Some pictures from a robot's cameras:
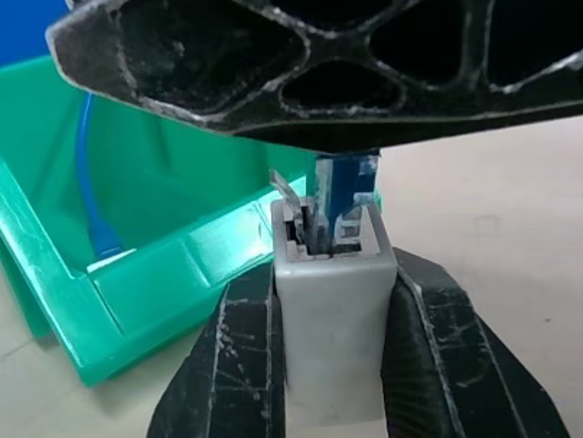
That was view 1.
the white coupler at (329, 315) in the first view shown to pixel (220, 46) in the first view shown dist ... 4.1 cm.
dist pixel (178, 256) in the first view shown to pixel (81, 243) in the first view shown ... 9.2 cm.
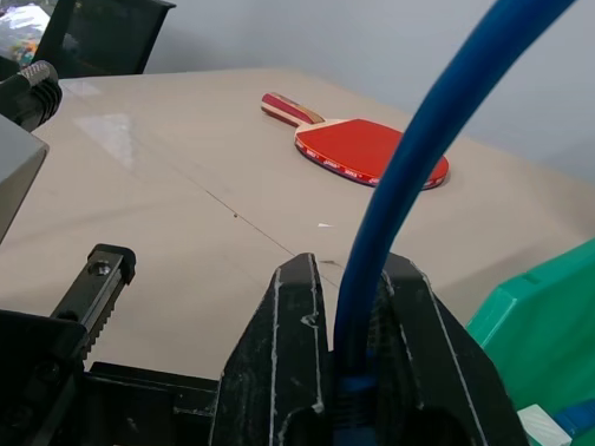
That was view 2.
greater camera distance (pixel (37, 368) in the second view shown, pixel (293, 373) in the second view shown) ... Pixel (37, 368) in the second view shown.
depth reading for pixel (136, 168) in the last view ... 39.5 cm.
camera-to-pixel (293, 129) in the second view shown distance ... 54.2 cm.
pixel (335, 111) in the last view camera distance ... 62.4 cm.
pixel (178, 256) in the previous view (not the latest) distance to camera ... 17.2 cm.
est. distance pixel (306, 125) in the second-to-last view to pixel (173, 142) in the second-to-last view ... 20.1 cm.
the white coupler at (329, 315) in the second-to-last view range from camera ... 8.3 cm.
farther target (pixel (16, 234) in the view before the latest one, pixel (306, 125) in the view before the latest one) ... Pixel (16, 234) in the view before the latest one.
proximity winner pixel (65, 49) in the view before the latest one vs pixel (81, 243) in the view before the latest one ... Pixel (65, 49) in the view before the latest one.
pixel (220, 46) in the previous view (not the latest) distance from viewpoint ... 6.4 cm.
